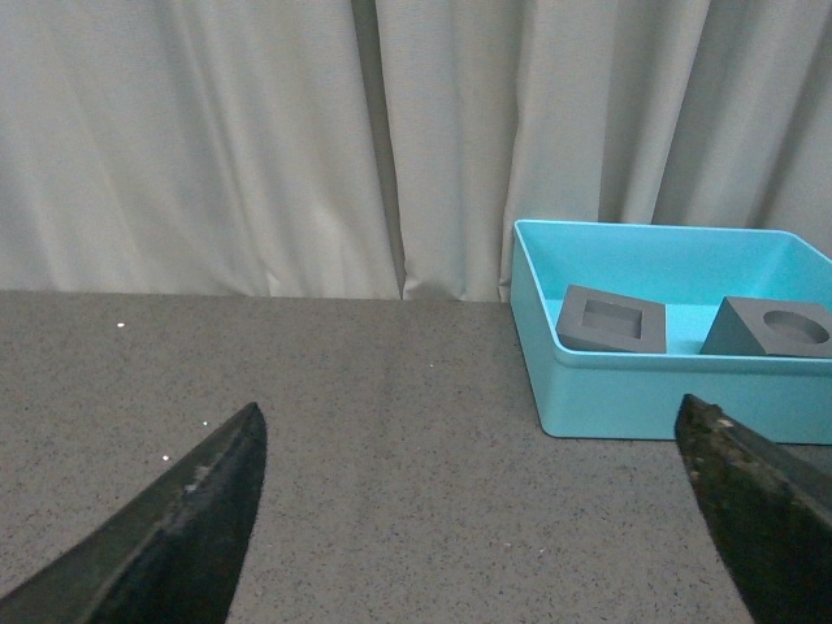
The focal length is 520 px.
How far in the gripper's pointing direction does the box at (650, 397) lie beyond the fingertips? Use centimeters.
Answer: 24.9 cm
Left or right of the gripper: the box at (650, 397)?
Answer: right
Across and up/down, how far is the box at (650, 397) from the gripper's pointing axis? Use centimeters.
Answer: right 17.9 cm; down 19.5 cm
